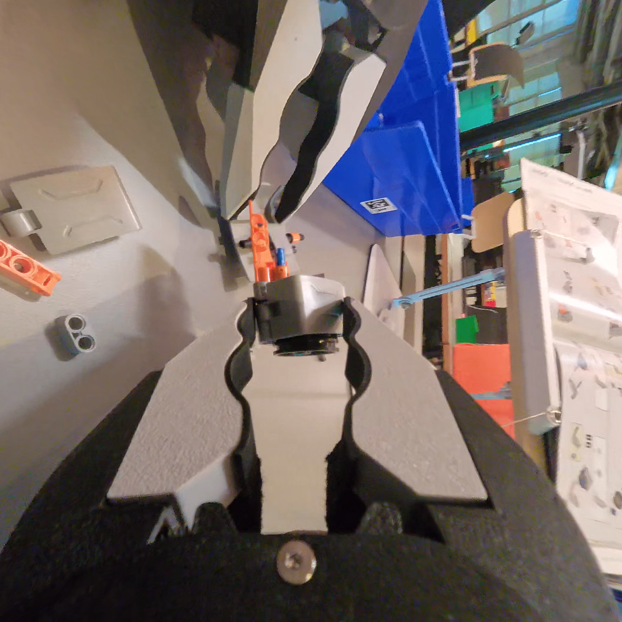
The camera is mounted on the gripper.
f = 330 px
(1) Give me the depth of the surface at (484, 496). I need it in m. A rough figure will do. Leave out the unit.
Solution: 0.06
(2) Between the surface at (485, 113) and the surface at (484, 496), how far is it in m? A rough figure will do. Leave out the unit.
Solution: 3.45
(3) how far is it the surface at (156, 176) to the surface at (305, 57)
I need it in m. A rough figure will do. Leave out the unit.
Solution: 0.09
